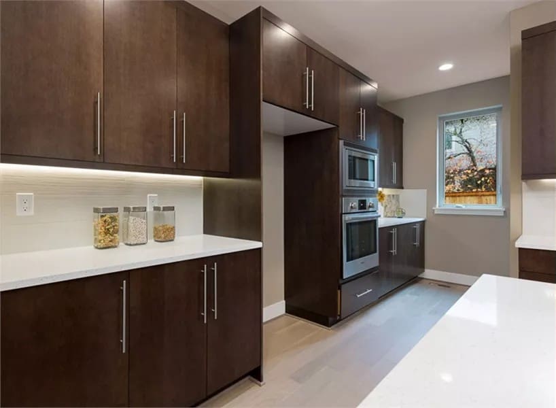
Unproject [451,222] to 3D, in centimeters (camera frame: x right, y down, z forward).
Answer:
(245, 26, 416)

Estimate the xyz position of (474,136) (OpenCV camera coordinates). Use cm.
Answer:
(271, -93, 407)

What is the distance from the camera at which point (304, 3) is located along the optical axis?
7.75 feet

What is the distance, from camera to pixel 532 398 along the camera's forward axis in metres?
0.47

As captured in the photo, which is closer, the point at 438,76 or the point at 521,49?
the point at 521,49

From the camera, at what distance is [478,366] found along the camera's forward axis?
0.56 meters

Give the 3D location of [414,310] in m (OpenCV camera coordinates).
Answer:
(1.47, 1.15, 3.19)

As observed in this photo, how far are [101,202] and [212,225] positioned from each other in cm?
76

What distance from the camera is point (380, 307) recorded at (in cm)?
327

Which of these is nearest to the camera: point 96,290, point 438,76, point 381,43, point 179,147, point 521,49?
point 96,290

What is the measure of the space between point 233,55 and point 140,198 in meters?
1.18

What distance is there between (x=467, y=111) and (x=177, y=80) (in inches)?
155

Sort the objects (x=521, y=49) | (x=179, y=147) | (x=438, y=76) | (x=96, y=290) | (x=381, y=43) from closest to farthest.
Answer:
(x=96, y=290) → (x=179, y=147) → (x=521, y=49) → (x=381, y=43) → (x=438, y=76)

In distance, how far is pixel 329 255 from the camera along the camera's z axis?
8.87 feet

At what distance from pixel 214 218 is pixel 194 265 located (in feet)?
2.26

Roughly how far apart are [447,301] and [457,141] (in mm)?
2244

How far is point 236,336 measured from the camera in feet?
5.94

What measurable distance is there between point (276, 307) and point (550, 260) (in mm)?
2216

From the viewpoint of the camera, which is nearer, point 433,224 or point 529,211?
point 529,211

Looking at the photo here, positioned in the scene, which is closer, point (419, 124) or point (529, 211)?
point (529, 211)

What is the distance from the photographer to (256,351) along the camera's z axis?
193 centimetres

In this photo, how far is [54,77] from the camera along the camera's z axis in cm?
138

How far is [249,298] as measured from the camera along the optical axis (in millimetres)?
1886
